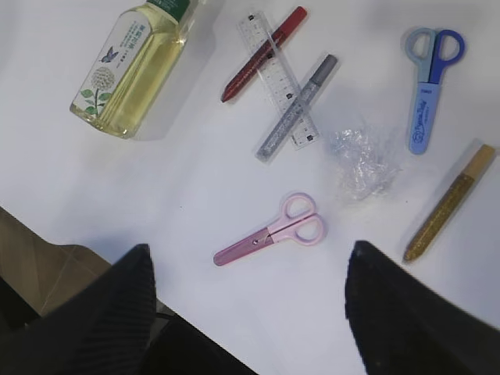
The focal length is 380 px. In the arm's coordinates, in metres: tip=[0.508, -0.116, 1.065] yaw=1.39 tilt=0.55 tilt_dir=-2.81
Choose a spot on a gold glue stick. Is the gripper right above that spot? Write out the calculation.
Gold glue stick: at (480, 163)
Going straight down, the gripper lands at: (322, 210)
Offset right in the image ≈ 0.142 m
Offset up in the image ≈ 0.043 m
Image right, in the arm's axes = (cos(yaw), sin(yaw)) = (cos(1.39), sin(1.39)) = (0.180, 0.984)
Image up, in the arm's axes = (-sin(yaw), cos(yaw)) = (-0.984, 0.180)
Move = offset right · image right + offset up · image up = 0.142 · (0.180, 0.984) + 0.043 · (-0.984, 0.180) = (-0.017, 0.147) m
Target = tip + move = (0.508, -0.116) + (-0.017, 0.147) = (0.491, 0.031) m
Length of the move = √((-0.017)² + 0.147²) = 0.148 m
Lined up (within 0.02 m)? 0.148 ≥ 0.02, so no
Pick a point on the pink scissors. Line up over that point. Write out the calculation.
Pink scissors: at (285, 228)
Going straight down, the gripper lands at: (322, 210)
Offset right in the image ≈ -0.037 m
Offset up in the image ≈ -0.019 m
Image right, in the arm's axes = (cos(yaw), sin(yaw)) = (cos(1.39), sin(1.39)) = (0.180, 0.984)
Image up, in the arm's axes = (-sin(yaw), cos(yaw)) = (-0.984, 0.180)
Move = offset right · image right + offset up · image up = -0.037 · (0.180, 0.984) + (-0.019) · (-0.984, 0.180) = (0.012, -0.040) m
Target = tip + move = (0.508, -0.116) + (0.012, -0.040) = (0.520, -0.156) m
Length of the move = √(0.012² + (-0.040)²) = 0.042 m
Lined up to begin with (within 0.02 m)? 0.042 ≥ 0.02, so no
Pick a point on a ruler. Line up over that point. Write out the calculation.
Ruler: at (278, 77)
Going straight down, the gripper lands at: (322, 210)
Offset right in the image ≈ -0.044 m
Offset up in the image ≈ 0.140 m
Image right, in the arm's axes = (cos(yaw), sin(yaw)) = (cos(1.39), sin(1.39)) = (0.180, 0.984)
Image up, in the arm's axes = (-sin(yaw), cos(yaw)) = (-0.984, 0.180)
Move = offset right · image right + offset up · image up = -0.044 · (0.180, 0.984) + 0.140 · (-0.984, 0.180) = (-0.146, -0.018) m
Target = tip + move = (0.508, -0.116) + (-0.146, -0.018) = (0.362, -0.134) m
Length of the move = √((-0.146)² + (-0.018)²) = 0.147 m
Lined up to begin with (within 0.02 m)? 0.147 ≥ 0.02, so no
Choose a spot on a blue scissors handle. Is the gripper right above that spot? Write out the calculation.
Blue scissors handle: at (440, 64)
Going straight down, the gripper lands at: (322, 210)
Offset right in the image ≈ 0.114 m
Offset up in the image ≈ 0.141 m
Image right, in the arm's axes = (cos(yaw), sin(yaw)) = (cos(1.39), sin(1.39)) = (0.180, 0.984)
Image up, in the arm's axes = (-sin(yaw), cos(yaw)) = (-0.984, 0.180)
Move = offset right · image right + offset up · image up = 0.114 · (0.180, 0.984) + 0.141 · (-0.984, 0.180) = (-0.118, 0.138) m
Target = tip + move = (0.508, -0.116) + (-0.118, 0.138) = (0.390, 0.022) m
Length of the move = √((-0.118)² + 0.138²) = 0.182 m
Lined up (within 0.02 m)? 0.182 ≥ 0.02, so no
